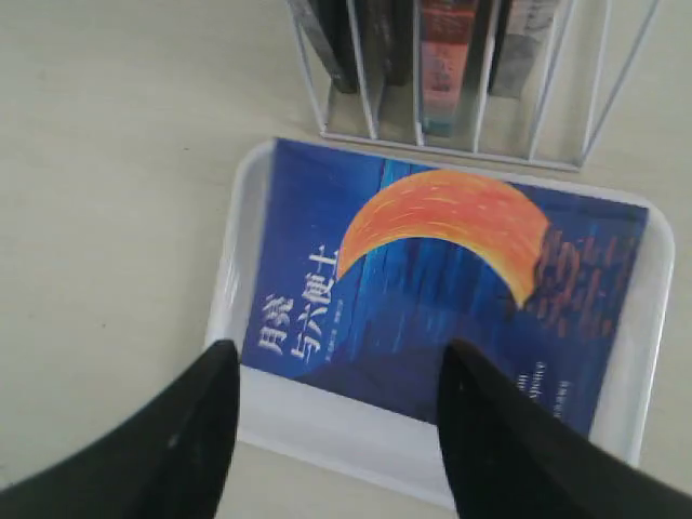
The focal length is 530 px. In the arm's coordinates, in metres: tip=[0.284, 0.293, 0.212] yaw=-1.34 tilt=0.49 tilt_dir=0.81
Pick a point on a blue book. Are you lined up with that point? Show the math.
Blue book: pixel (433, 281)
Where the gripper would land: (432, 306)
Error right in the image ≈ 0.000 m
Error up in the image ≈ 0.016 m
Image right, in the arm's axes = (cos(yaw), sin(yaw)) = (cos(-1.34), sin(-1.34)) = (0.229, -0.973)
Image up, in the arm's axes = (-sin(yaw), cos(yaw)) = (0.973, 0.229)
Move = error right * image right + error up * image up = 0.000 * (0.229, -0.973) + 0.016 * (0.973, 0.229) = (0.016, 0.004) m
New position = tip + move = (0.284, 0.293) + (0.016, 0.004) = (0.300, 0.297) m
Distance to move = sqrt(0.016^2 + 0.004^2) = 0.016 m
Lined up (within 0.02 m)? 0.016 < 0.02, so yes
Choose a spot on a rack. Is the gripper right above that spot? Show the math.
Rack: pixel (454, 151)
Where the gripper would land: (432, 306)
Error right in the image ≈ 0.011 m
Error up in the image ≈ 0.095 m
Image right, in the arm's axes = (cos(yaw), sin(yaw)) = (cos(-1.34), sin(-1.34)) = (0.229, -0.973)
Image up, in the arm's axes = (-sin(yaw), cos(yaw)) = (0.973, 0.229)
Move = error right * image right + error up * image up = 0.011 * (0.229, -0.973) + 0.095 * (0.973, 0.229) = (0.095, 0.011) m
New position = tip + move = (0.284, 0.293) + (0.095, 0.011) = (0.379, 0.304) m
Distance to move = sqrt(0.095^2 + 0.011^2) = 0.096 m
Lined up (within 0.02 m)? 0.096 >= 0.02, so no
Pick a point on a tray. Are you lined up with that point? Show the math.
Tray: pixel (315, 427)
Where the gripper would land: (432, 306)
Error right in the image ≈ -0.073 m
Error up in the image ≈ -0.078 m
Image right, in the arm's axes = (cos(yaw), sin(yaw)) = (cos(-1.34), sin(-1.34)) = (0.229, -0.973)
Image up, in the arm's axes = (-sin(yaw), cos(yaw)) = (0.973, 0.229)
Move = error right * image right + error up * image up = -0.073 * (0.229, -0.973) + (-0.078) * (0.973, 0.229) = (-0.093, 0.053) m
New position = tip + move = (0.284, 0.293) + (-0.093, 0.053) = (0.191, 0.346) m
Distance to move = sqrt((-0.093)^2 + 0.053^2) = 0.107 m
Lined up (within 0.02 m)? 0.107 >= 0.02, so no
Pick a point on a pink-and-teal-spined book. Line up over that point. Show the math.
Pink-and-teal-spined book: pixel (446, 55)
Where the gripper would land: (432, 306)
Error right in the image ≈ 0.015 m
Error up in the image ≈ 0.105 m
Image right, in the arm's axes = (cos(yaw), sin(yaw)) = (cos(-1.34), sin(-1.34)) = (0.229, -0.973)
Image up, in the arm's axes = (-sin(yaw), cos(yaw)) = (0.973, 0.229)
Move = error right * image right + error up * image up = 0.015 * (0.229, -0.973) + 0.105 * (0.973, 0.229) = (0.106, 0.009) m
New position = tip + move = (0.284, 0.293) + (0.106, 0.009) = (0.390, 0.302) m
Distance to move = sqrt(0.106^2 + 0.009^2) = 0.106 m
Already lined up (within 0.02 m)? 0.106 >= 0.02, so no
